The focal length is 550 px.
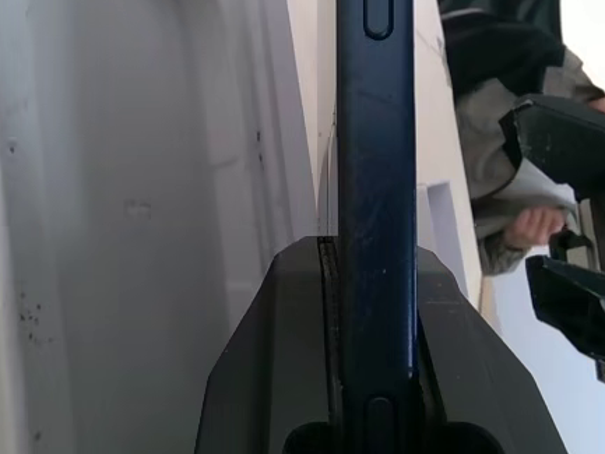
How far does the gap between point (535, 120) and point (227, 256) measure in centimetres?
11.2

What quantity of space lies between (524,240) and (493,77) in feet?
0.885

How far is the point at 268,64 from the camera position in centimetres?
15.8

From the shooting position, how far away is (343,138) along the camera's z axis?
2.52 inches

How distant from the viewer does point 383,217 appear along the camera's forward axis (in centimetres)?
6.3

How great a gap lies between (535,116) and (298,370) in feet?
0.482

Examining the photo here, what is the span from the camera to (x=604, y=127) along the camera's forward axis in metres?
0.180

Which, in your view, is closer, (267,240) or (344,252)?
(344,252)

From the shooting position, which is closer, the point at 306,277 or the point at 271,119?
the point at 306,277

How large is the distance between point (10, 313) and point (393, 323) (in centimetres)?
4.9

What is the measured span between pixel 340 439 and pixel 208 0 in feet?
0.373

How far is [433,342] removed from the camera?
66 millimetres

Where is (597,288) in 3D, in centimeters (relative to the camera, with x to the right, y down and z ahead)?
(9.2, 1.9, 17.1)

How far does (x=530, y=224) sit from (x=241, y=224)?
0.847m

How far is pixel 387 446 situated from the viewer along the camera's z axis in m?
0.061

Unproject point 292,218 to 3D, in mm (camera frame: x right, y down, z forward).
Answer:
(-3, -2, 154)

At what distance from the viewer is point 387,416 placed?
0.061 meters

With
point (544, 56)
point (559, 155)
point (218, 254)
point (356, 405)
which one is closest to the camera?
point (356, 405)

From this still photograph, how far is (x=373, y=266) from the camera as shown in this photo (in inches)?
2.44

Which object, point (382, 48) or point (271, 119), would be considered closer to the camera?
point (382, 48)

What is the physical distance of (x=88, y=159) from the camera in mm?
99

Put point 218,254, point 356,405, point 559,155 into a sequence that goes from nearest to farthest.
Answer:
point 356,405 → point 218,254 → point 559,155

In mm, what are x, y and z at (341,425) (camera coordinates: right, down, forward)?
(4, 22, 61)
